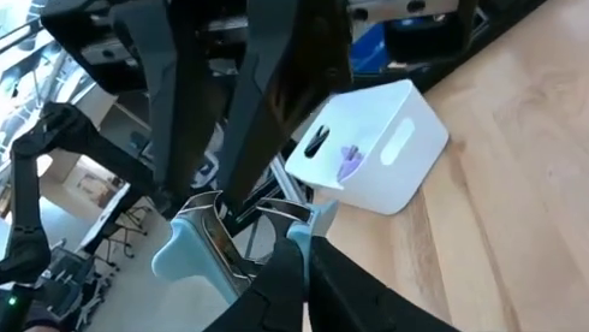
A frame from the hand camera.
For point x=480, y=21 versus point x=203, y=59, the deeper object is point x=480, y=21.
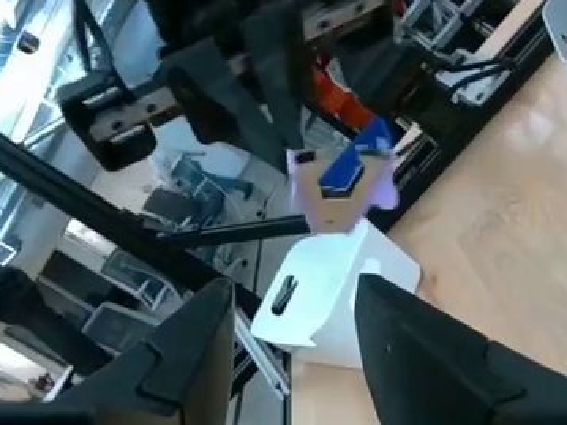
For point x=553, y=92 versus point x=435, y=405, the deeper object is point x=553, y=92.
